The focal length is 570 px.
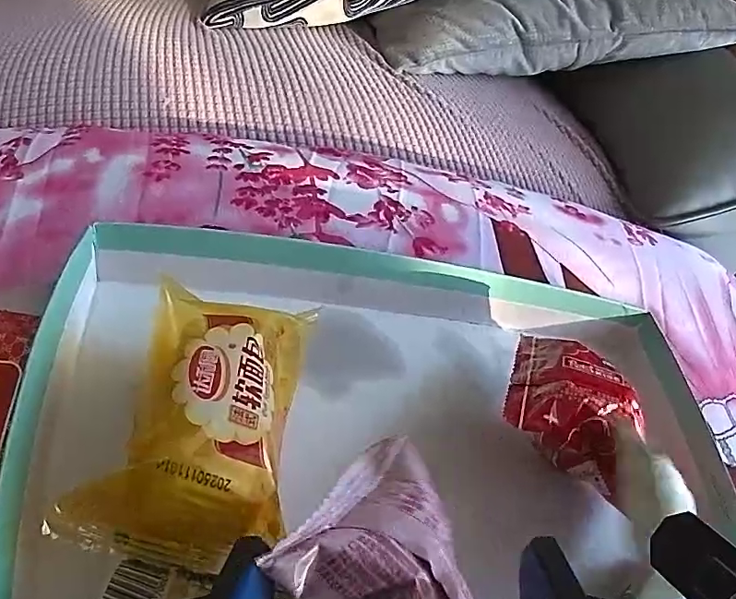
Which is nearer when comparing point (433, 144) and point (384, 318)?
point (384, 318)

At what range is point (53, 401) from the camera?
0.18 m

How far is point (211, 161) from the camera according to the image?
12.21 inches

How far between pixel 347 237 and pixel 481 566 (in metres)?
0.18

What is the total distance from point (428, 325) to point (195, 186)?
14.3 cm

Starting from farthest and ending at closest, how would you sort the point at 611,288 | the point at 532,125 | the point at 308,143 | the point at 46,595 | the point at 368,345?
the point at 532,125, the point at 308,143, the point at 611,288, the point at 368,345, the point at 46,595

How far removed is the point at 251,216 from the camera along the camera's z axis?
28.6 cm

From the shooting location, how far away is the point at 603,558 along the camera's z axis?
201 mm

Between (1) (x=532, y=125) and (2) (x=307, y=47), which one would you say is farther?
(1) (x=532, y=125)

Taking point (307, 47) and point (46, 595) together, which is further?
point (307, 47)

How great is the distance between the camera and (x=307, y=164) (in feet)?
1.09

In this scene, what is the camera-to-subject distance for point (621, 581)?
0.642 feet

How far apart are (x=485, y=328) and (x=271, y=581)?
7.89 inches

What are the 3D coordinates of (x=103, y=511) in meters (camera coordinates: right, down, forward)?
(-0.070, 0.052, 0.129)

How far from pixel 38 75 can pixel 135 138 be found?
0.13 m

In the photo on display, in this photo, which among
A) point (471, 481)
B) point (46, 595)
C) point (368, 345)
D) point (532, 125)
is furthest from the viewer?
point (532, 125)

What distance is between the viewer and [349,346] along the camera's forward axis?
243 mm

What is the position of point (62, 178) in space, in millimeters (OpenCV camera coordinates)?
(-163, -72, 271)

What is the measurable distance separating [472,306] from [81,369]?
179mm

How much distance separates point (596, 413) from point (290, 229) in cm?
17.2

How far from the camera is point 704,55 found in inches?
19.66

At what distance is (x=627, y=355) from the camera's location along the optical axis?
29.3 centimetres

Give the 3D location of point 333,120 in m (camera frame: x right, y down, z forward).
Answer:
(-0.026, -0.133, 0.404)
